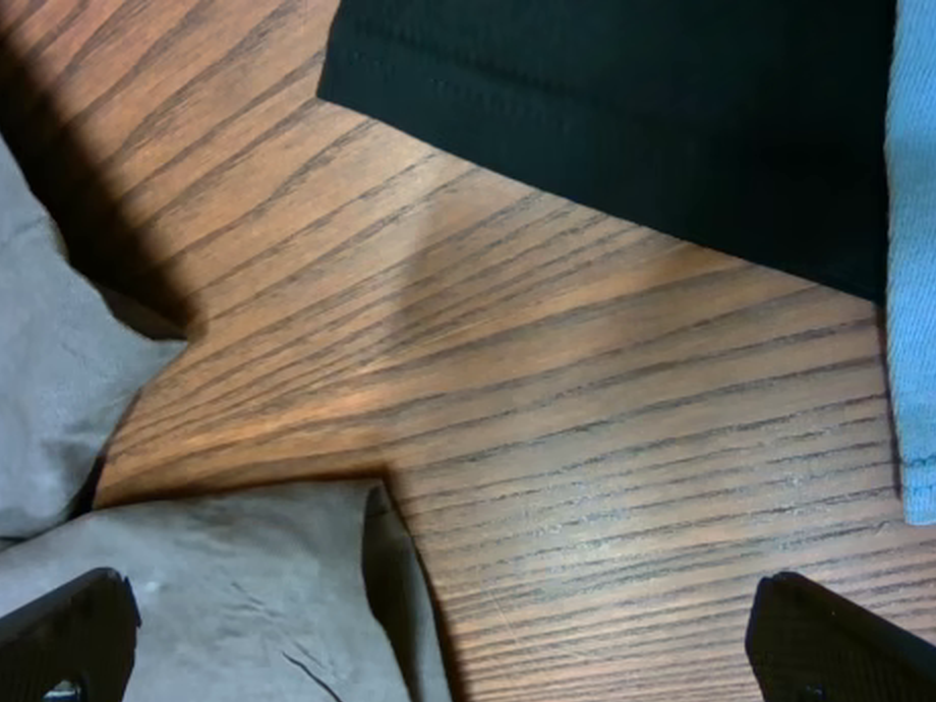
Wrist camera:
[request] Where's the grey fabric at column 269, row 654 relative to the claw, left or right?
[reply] Should be left.
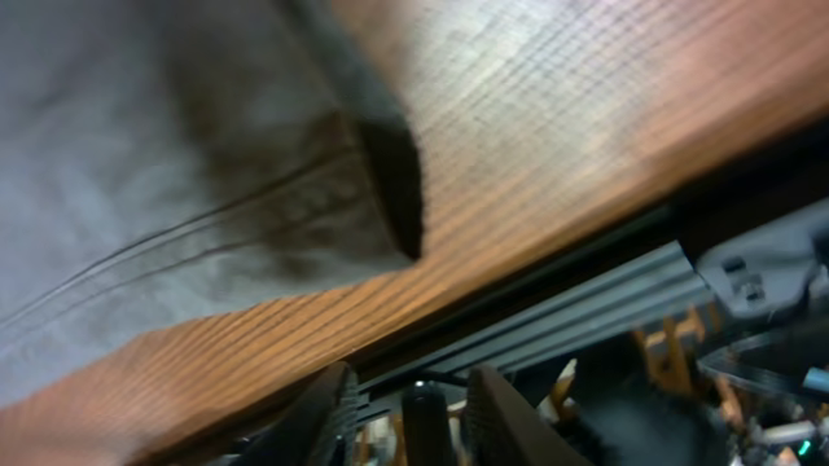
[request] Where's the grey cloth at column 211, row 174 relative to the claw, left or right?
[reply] Should be left.
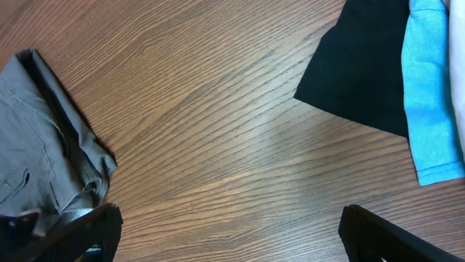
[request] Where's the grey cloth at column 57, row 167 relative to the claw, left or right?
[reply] Should be left.
